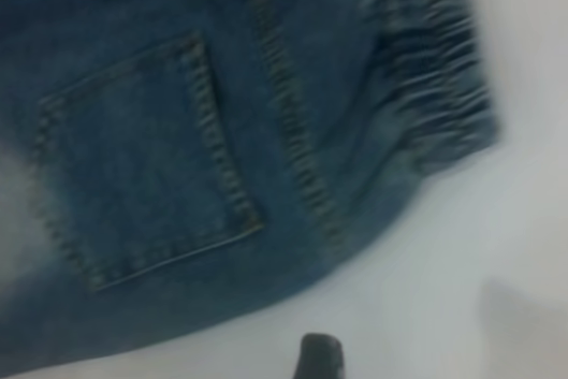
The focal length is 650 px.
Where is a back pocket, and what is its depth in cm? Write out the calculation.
Pixel: (134, 165)
Edge pixels: (101, 72), (170, 262)
Apparent size = √((170 - 101)² + (262 - 72)²) = 202 px
Physical size ≈ 11.9 cm
Distance = focal length · physical size / apparent size = 650 · 11.9 / 202 = 38.3 cm
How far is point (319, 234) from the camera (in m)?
0.325
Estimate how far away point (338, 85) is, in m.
0.327
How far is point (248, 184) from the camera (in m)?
0.341
